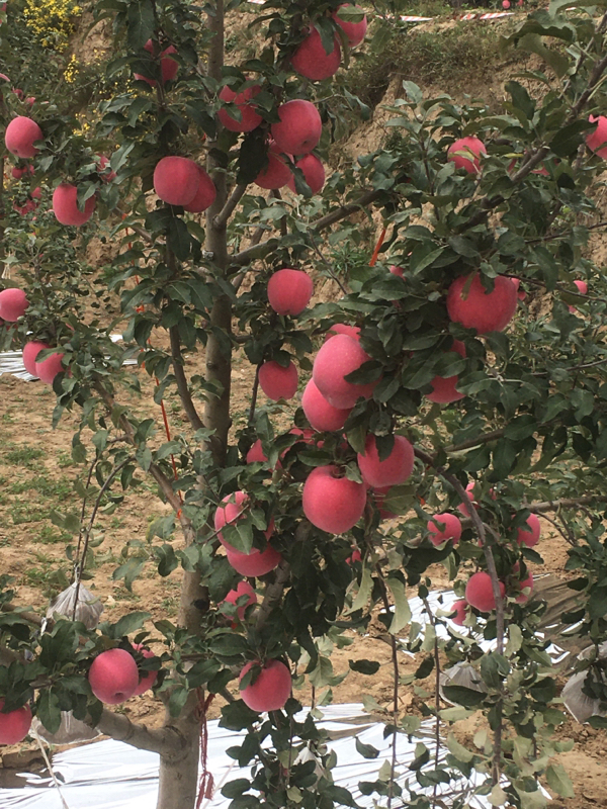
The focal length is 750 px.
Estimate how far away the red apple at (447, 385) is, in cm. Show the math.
Opposite edges: (462, 341), (441, 404)
Physical span: about 7.4 cm
Span in the image = sqrt((462 - 441)^2 + (404 - 341)^2) = 66 px
Distance = focal length * physical span / span in the image = 750 * 7.4 / 66 = 84.1 cm
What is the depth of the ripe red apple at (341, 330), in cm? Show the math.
Opposite edges: (326, 336), (359, 337)
Physical span: about 4.2 cm
Span in the image = sqrt((359 - 326)^2 + (337 - 336)^2) = 33 px
Distance = focal length * physical span / span in the image = 750 * 4.2 / 33 = 95.5 cm
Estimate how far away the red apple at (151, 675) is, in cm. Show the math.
Opposite edges: (141, 644), (142, 695)
Physical span: about 9.3 cm
Span in the image = sqrt((142 - 141)^2 + (695 - 644)^2) = 51 px
Distance = focal length * physical span / span in the image = 750 * 9.3 / 51 = 136.8 cm
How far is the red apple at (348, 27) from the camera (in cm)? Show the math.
Opposite edges: (333, 14), (358, 45)
Physical span: about 6.5 cm
Span in the image = sqrt((358 - 333)^2 + (45 - 14)^2) = 40 px
Distance = focal length * physical span / span in the image = 750 * 6.5 / 40 = 121.9 cm
